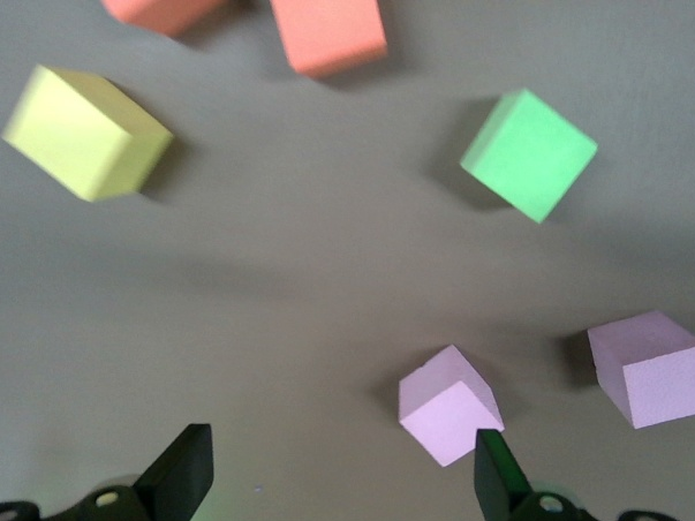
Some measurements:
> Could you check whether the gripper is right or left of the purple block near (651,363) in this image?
left
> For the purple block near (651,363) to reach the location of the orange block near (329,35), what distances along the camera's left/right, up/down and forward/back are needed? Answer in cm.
left by 23.2 cm, up by 21.0 cm and back by 5.9 cm
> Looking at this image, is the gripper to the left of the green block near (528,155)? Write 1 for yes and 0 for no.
1
